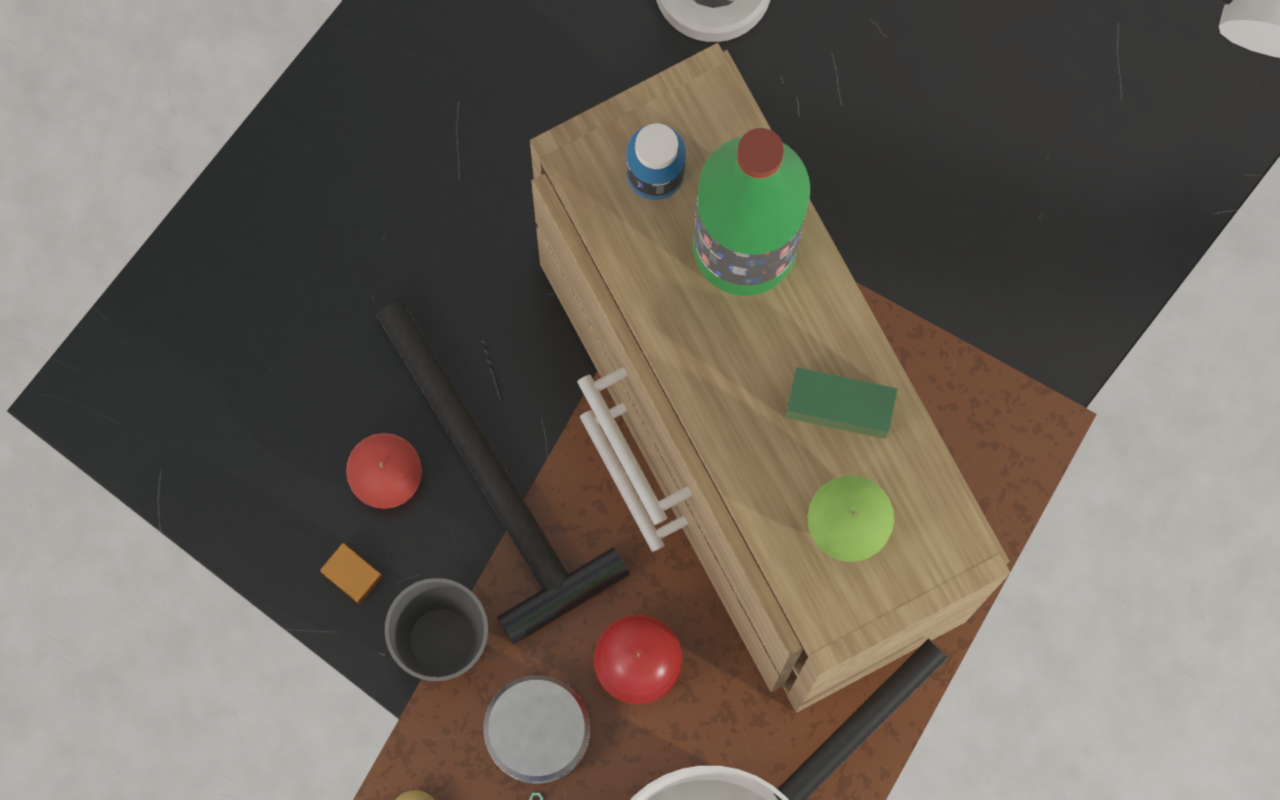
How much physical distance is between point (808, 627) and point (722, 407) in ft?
0.561

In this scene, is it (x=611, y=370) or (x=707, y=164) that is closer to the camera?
(x=707, y=164)

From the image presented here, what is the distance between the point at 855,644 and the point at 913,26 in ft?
2.156

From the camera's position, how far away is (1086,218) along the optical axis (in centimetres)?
303.9

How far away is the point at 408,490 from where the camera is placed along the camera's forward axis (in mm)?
2957

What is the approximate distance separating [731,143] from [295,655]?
153.6 cm

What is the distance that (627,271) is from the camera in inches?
105.26

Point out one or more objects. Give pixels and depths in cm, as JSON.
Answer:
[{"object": "block", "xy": [351, 573], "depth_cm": 296.5}, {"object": "can", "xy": [536, 729], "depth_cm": 293.1}]

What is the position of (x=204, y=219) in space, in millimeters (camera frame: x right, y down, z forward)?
(-360, -149, 3034)

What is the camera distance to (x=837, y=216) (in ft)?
9.967

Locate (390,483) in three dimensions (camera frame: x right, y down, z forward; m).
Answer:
(-0.200, 0.067, 2.946)

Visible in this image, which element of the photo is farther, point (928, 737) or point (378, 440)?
point (928, 737)

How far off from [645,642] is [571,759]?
0.112m

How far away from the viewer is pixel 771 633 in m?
2.688

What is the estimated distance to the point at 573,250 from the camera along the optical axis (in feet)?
8.838

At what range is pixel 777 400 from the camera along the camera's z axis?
8.723 feet

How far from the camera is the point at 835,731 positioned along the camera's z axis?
2.869m

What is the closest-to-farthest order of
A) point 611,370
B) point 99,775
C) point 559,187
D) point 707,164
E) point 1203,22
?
point 707,164 < point 559,187 < point 611,370 < point 1203,22 < point 99,775
